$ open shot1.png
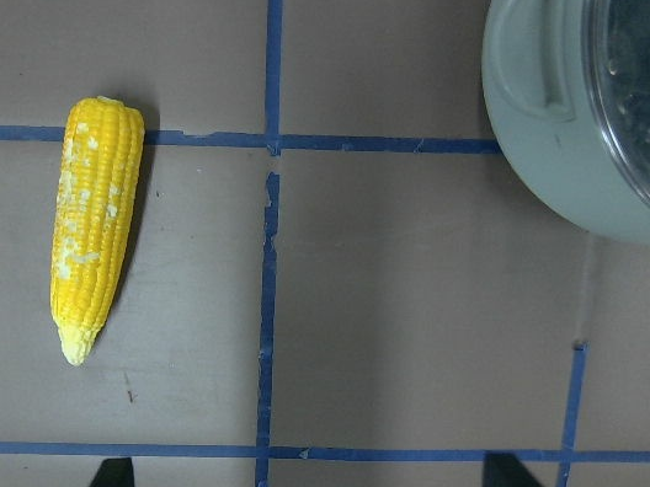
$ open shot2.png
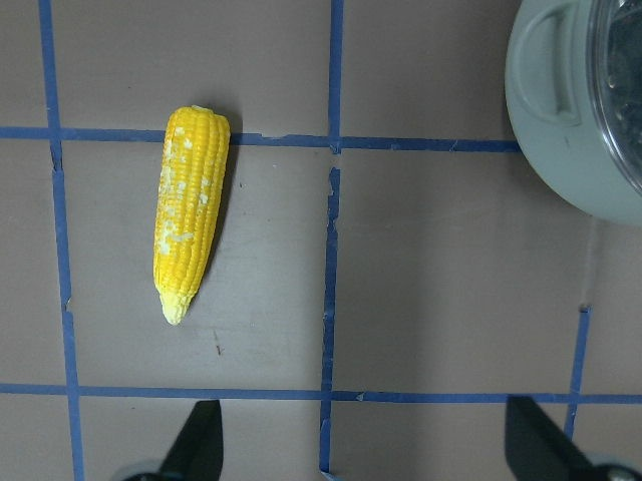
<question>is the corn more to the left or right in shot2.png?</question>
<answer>left</answer>
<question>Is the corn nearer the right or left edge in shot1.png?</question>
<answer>left</answer>
